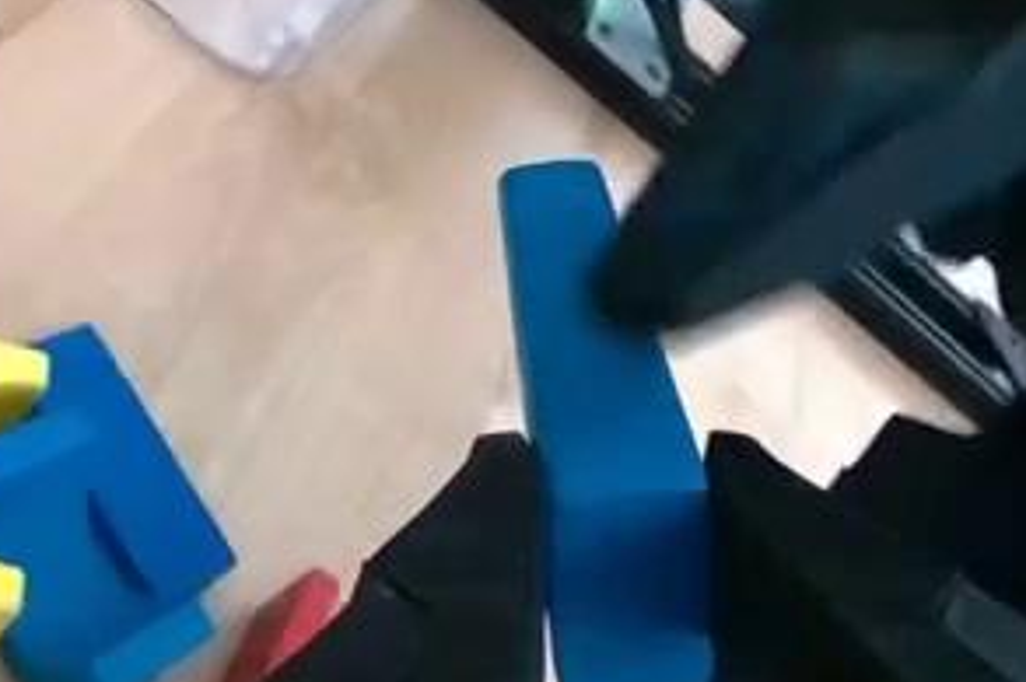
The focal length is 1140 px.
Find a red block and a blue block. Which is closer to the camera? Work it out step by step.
Red block: at (302, 596), depth ≈ 27.2 cm
Blue block: at (604, 417), depth ≈ 10.7 cm
Depths: 10.7 < 27.2
Closer to the camera: blue block
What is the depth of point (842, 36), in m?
0.12
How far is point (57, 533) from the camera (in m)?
0.25
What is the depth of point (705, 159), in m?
0.11
